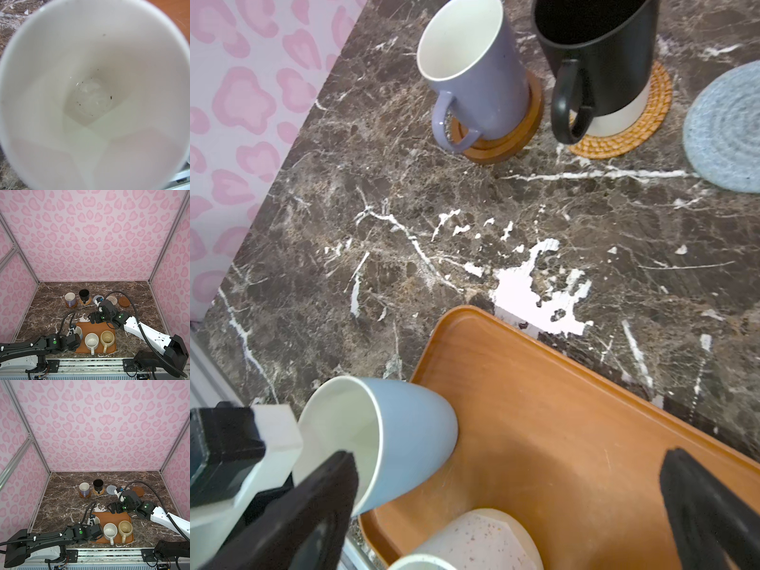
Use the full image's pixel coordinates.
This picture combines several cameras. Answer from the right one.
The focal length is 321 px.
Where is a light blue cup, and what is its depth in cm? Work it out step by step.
Position in the image: (408, 433)
Endpoints: (308, 402), (428, 477)
Span in pixels = sqrt((428 - 308)^2 + (477 - 402)^2) = 142 px
Actual span ≈ 10.2 cm
Depth = focal length * actual span / span in pixels = 321 * 10.2 / 142 = 23.1 cm
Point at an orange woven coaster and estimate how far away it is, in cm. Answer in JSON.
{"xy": [640, 133], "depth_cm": 28.8}
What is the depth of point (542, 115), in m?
0.339
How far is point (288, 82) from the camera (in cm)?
55.2
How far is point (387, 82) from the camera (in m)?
0.464
